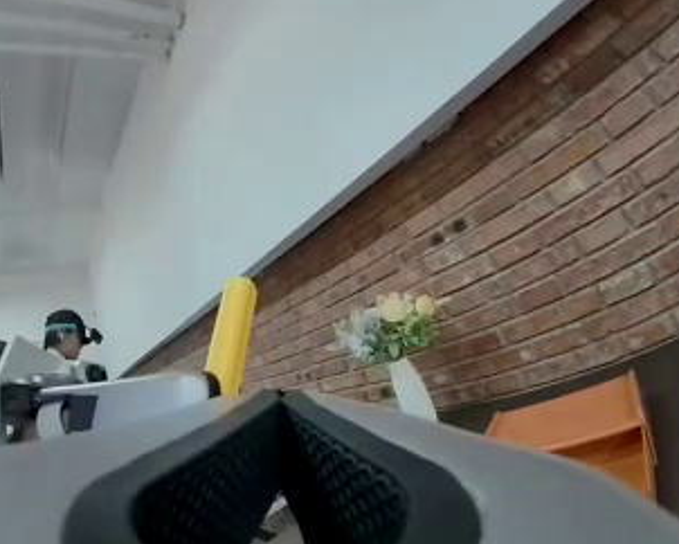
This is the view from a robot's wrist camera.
Find the distance between point <266, 268> and the camera. A rough figure will do. Point <266, 268> sits about 139 cm away.
Which has the larger distance to the camera, point <498, 329> or point <349, 216>? point <349, 216>
in the picture how much farther away point <167, 129> is than point <394, 140>
A rough figure will do. Depth difference is 78 cm.
